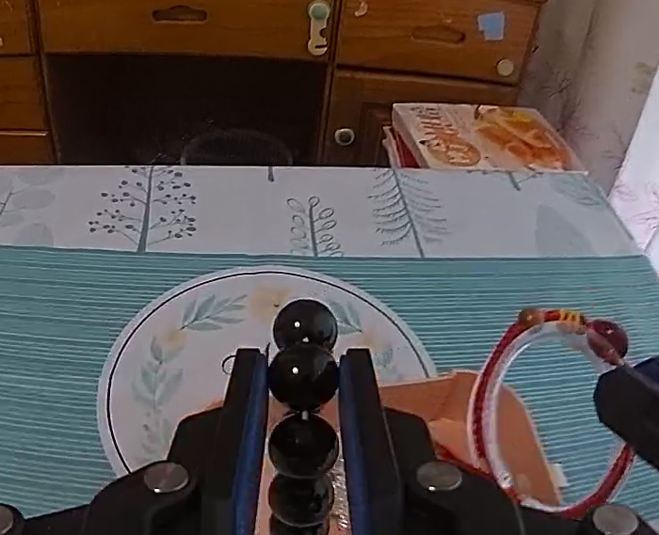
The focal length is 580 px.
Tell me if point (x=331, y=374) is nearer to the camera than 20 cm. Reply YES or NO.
YES

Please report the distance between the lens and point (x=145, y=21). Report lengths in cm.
Approximately 83.4 cm

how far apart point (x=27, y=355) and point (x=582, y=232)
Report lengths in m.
Approximately 0.450 m

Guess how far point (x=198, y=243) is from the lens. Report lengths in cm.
Approximately 42.1 cm

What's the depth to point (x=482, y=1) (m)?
Approximately 0.841 m

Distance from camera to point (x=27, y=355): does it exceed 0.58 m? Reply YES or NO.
NO

